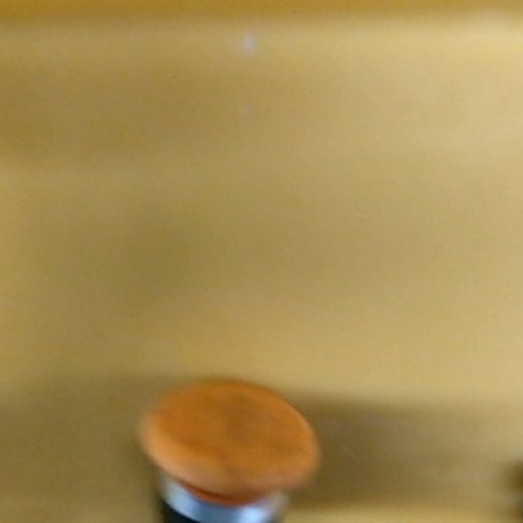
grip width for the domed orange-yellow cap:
36 mm
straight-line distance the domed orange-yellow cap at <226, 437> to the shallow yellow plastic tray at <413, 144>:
76 mm
